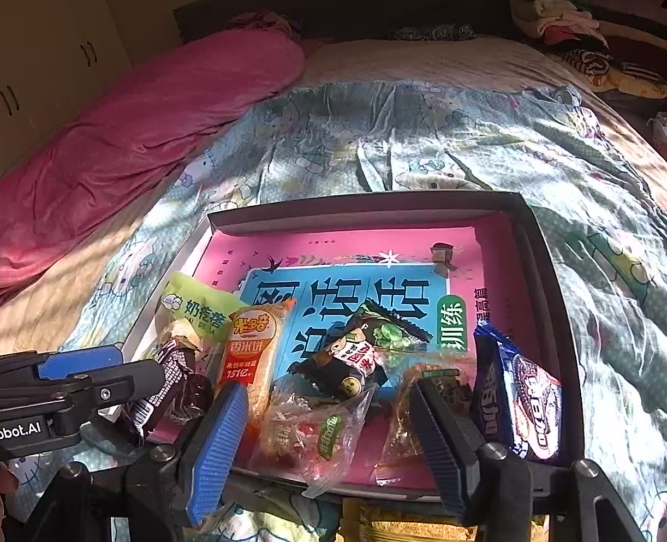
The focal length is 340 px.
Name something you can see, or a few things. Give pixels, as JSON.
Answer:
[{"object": "clear crinkled sweet bag", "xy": [308, 430]}]

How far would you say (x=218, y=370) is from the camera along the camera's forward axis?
0.196m

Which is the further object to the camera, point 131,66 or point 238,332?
point 131,66

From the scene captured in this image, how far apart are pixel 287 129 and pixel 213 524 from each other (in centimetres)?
55.8

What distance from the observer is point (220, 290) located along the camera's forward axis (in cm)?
26.2

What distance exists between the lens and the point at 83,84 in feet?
5.559

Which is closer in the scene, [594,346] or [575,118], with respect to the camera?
[594,346]

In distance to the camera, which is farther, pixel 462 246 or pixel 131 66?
pixel 131 66

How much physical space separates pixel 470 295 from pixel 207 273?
23.0 cm

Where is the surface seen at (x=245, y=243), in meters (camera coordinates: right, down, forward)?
(-0.085, -0.028, 0.321)

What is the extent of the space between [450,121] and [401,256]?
0.970ft

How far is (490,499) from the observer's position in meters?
0.057

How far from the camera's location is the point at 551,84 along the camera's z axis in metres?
0.581

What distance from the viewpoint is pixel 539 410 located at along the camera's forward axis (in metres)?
0.121

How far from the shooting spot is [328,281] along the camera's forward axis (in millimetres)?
259

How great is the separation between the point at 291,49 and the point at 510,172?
2.864ft

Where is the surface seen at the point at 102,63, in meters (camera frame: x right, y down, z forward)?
(-1.774, -1.676, 1.767)

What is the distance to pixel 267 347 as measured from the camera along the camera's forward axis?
197 millimetres
